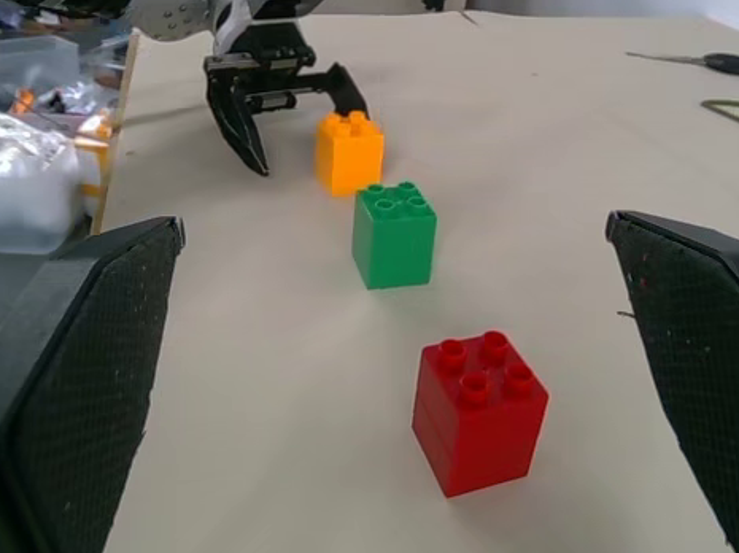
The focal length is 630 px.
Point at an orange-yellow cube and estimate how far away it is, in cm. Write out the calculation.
Position in the image: (350, 143)
Edge pixels: (350, 115), (350, 194)
Span in pixels = 194 − 115 = 79 px
Real span ≈ 4.7 cm
Depth = focal length × real span ÷ span in pixels = 630 × 4.7 ÷ 79 = 37.5 cm
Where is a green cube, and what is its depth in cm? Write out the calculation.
Position in the image: (396, 220)
Edge pixels: (394, 188), (394, 286)
Span in pixels = 286 − 188 = 98 px
Real span ≈ 4.7 cm
Depth = focal length × real span ÷ span in pixels = 630 × 4.7 ÷ 98 = 30.2 cm
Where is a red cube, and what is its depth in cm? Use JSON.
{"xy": [480, 399], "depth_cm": 18.8}
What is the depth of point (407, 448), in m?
0.218
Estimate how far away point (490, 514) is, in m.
0.197
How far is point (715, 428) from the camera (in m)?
0.074
